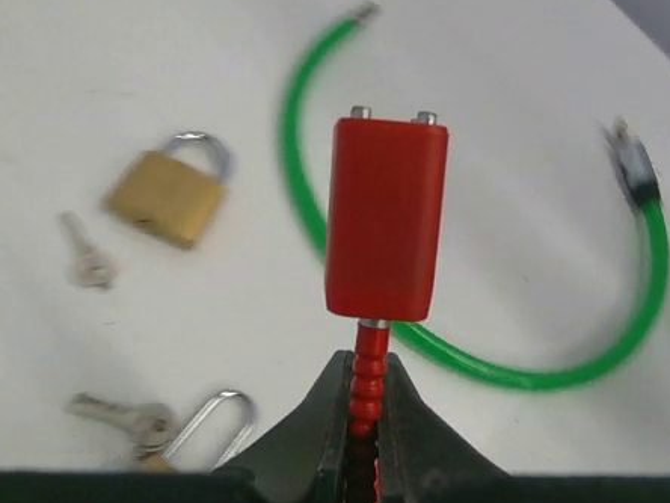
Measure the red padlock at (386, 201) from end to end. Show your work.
True size ~ 3.1 cm
Endpoints: (378, 320), (392, 121)
Size in pixels = sqrt((392 - 378)**2 + (320 - 121)**2) = 199 px
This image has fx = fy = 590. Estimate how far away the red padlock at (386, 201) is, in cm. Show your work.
Distance = focal length * true size / size in pixels = 590 * 3.1 / 199 = 9.2 cm
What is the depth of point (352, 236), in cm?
9.2
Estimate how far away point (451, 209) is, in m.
0.39
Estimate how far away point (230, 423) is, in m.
0.27
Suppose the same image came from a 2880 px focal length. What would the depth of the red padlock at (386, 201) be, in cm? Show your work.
Distance = focal length * true size / size in pixels = 2880 * 3.1 / 199 = 44.9 cm
